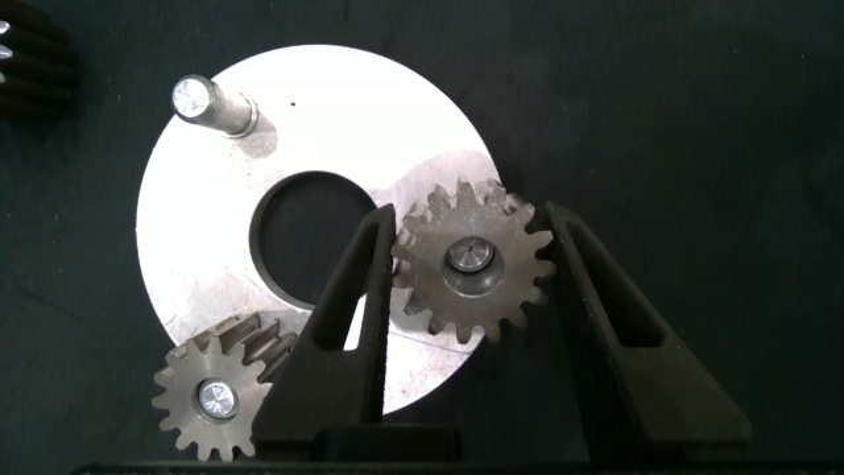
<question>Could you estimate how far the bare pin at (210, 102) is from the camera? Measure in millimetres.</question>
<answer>It's 132 mm away.</answer>
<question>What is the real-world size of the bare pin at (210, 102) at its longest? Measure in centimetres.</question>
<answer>It comes to about 2.9 cm.</answer>
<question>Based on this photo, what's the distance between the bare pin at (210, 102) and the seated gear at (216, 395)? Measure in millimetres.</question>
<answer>That's roughly 93 mm.</answer>
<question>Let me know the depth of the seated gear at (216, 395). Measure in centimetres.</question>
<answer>It's about 13.7 cm away.</answer>
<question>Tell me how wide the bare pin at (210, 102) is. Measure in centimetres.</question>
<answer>1.3 cm wide.</answer>
